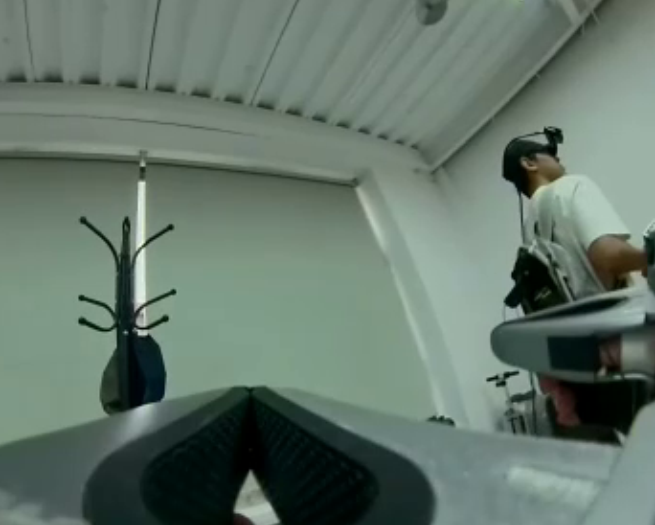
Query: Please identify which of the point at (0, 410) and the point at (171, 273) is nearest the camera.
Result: Going with the point at (0, 410).
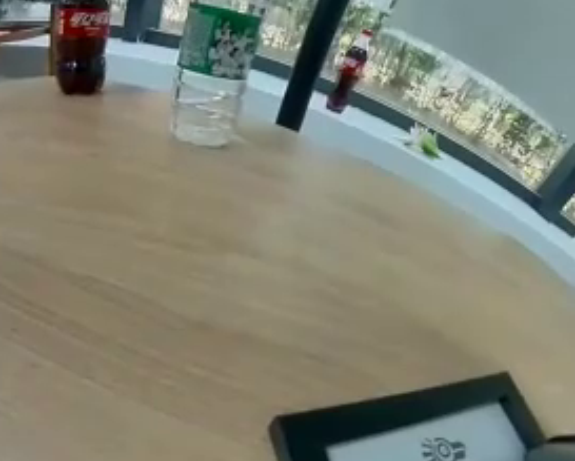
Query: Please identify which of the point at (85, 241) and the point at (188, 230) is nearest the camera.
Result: Going with the point at (85, 241).
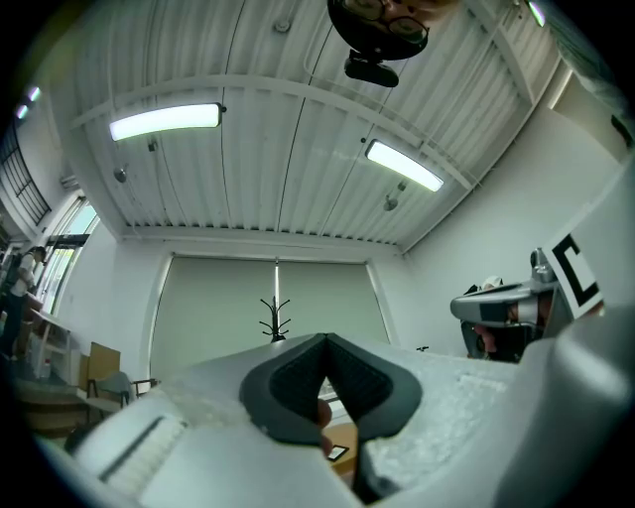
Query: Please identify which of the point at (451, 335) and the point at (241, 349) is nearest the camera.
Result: Going with the point at (241, 349).
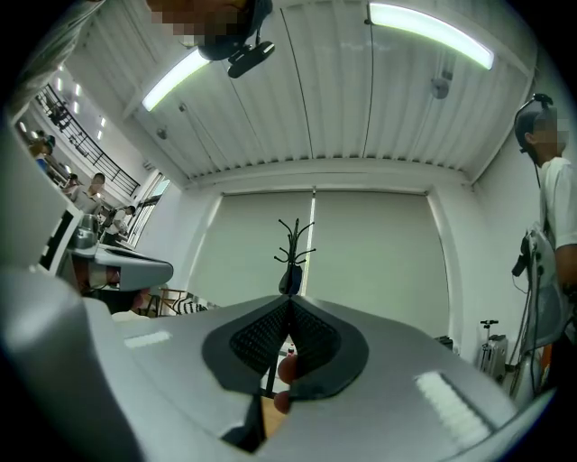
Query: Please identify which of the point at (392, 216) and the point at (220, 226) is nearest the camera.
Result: Going with the point at (392, 216).
